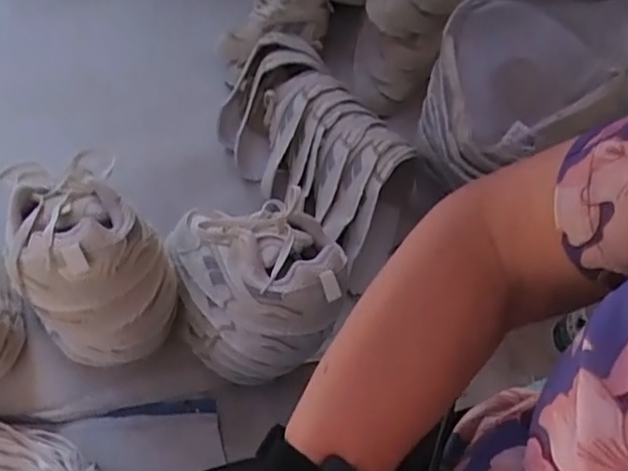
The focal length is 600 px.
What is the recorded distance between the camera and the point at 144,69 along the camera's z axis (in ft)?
3.548

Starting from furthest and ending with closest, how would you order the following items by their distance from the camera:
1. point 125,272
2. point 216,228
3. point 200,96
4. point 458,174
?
1. point 200,96
2. point 458,174
3. point 216,228
4. point 125,272

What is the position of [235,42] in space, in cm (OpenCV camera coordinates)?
(-13.9, -34.4, 108.1)

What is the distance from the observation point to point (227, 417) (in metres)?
0.761

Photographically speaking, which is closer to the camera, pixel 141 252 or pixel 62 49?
pixel 141 252

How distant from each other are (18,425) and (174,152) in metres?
0.524

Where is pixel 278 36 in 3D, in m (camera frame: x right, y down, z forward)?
(-0.062, -0.346, 1.052)

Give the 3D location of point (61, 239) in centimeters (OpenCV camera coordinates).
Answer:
(-22.0, 0.4, 52.6)

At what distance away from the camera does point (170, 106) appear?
42.67 inches

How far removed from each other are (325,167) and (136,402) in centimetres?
40.9

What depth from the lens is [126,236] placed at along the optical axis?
558 millimetres

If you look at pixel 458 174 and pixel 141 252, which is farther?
pixel 458 174

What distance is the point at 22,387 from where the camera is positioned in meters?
0.763

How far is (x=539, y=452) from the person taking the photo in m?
0.235

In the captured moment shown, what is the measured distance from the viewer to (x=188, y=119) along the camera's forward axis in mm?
1063

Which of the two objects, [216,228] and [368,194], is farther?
[368,194]

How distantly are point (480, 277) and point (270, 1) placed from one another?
988mm

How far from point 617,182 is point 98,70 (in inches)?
41.19

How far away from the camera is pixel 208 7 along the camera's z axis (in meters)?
0.999

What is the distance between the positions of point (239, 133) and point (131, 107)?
240 millimetres

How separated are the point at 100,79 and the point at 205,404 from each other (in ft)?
2.149

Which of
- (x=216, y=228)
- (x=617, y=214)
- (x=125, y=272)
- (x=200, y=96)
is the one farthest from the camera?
(x=200, y=96)

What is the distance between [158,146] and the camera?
1.093 m
